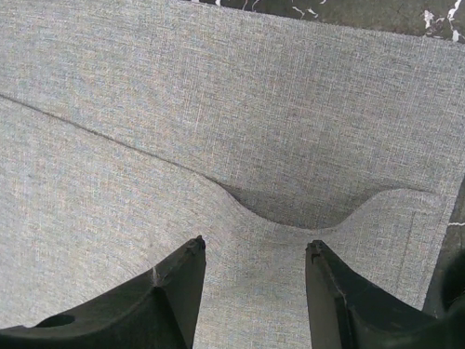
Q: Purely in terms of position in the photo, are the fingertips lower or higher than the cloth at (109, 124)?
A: lower
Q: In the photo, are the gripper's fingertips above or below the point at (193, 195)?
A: below
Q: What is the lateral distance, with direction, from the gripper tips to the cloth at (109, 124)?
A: left 8.2 centimeters
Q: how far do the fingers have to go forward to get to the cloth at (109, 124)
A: about 9.5 centimeters
